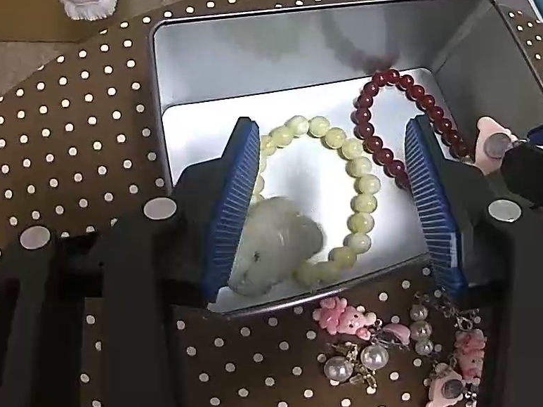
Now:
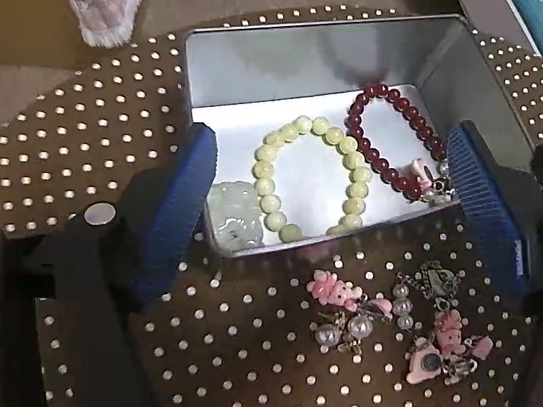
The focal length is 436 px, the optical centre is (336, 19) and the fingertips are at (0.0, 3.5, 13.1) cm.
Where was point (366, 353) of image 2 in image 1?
[381, 384]
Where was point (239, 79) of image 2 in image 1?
[228, 68]
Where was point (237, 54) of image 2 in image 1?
[225, 40]
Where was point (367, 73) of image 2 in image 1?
[375, 57]
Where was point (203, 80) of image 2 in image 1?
[183, 73]
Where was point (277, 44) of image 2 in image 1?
[273, 27]
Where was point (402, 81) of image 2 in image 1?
[415, 65]
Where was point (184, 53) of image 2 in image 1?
[155, 52]
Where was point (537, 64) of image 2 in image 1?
out of view
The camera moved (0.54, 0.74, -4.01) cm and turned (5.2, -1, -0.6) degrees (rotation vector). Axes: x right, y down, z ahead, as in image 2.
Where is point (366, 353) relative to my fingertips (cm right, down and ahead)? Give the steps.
In image 1: (381, 384)
Lens distortion: too large to triangulate
Depth: about 15.9 cm
Right of the camera: about 1.4 cm
Down from the camera: about 15.6 cm
From the fingertips = (right, down, depth) - fingertips = (1.4, 15.6, 15.9) - (0.0, 3.5, 13.1) = (1.4, 12.1, 2.8) cm
Is that point where the fingertips would close? no
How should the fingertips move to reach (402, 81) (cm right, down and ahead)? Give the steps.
In image 1: (415, 65)
Lens distortion: small
Without the rotation = (415, 65) rotated by (-5.2, 1, 0.6) degrees = (423, 107)
Shift in y = 107 - 81 = 26 px
Pixels from centre = 107 - 19 = 88 px
Depth = (focal length * move down - pixels from centre * move ahead) / shift = (436 * 0.74 - 88 * (-4.01)) / 26 = (322.64 - (-352.88)) / 26 = 675.52 / 26 = 26.0 cm
Right of the camera = (x - centre x) * depth / focal length = (402 - 336) * 26.0 / 436 = 3.9 cm
Down from the camera = (y - centre y) * depth / focal length = (81 - 19) * 26.0 / 436 = 3.7 cm
From the fingertips = (right, down, depth) - fingertips = (3.9, 3.7, 26.0) - (0.0, 3.5, 13.1) = (3.9, 0.2, 12.9) cm
Is that point where the fingertips would close? no
